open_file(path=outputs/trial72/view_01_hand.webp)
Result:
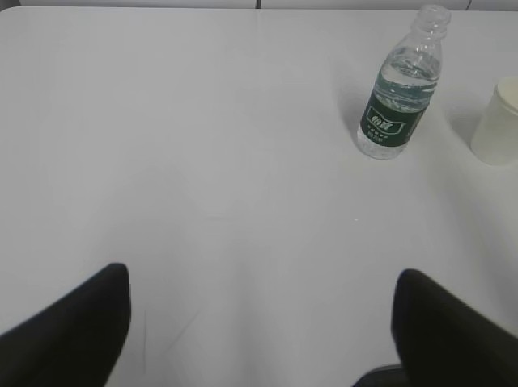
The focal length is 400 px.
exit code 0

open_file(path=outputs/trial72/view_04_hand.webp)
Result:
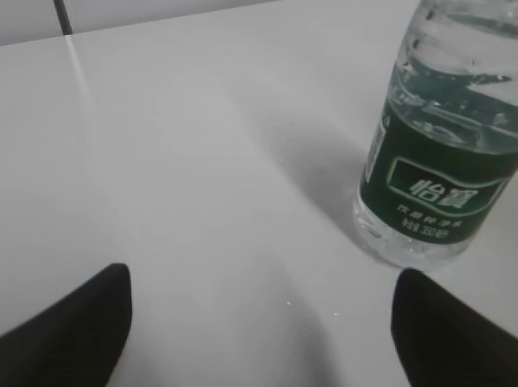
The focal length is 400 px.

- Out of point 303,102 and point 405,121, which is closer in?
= point 405,121
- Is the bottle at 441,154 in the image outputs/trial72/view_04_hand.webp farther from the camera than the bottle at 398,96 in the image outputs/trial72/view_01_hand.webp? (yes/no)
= no
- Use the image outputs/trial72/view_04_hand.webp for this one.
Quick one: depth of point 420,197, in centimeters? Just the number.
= 15.0
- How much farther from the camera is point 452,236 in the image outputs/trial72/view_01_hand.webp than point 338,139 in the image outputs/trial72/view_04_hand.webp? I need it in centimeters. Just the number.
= 12.9
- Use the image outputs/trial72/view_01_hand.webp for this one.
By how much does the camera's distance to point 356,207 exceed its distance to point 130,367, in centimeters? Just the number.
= 11.2
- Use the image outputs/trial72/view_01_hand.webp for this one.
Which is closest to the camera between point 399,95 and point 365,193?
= point 399,95
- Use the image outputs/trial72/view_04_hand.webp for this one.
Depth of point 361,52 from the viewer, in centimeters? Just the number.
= 37.1
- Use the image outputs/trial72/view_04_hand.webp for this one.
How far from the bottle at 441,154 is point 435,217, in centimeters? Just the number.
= 2.9
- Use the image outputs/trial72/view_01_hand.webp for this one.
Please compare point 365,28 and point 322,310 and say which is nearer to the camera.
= point 322,310
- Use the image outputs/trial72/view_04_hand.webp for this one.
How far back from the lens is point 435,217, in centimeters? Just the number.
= 15.2
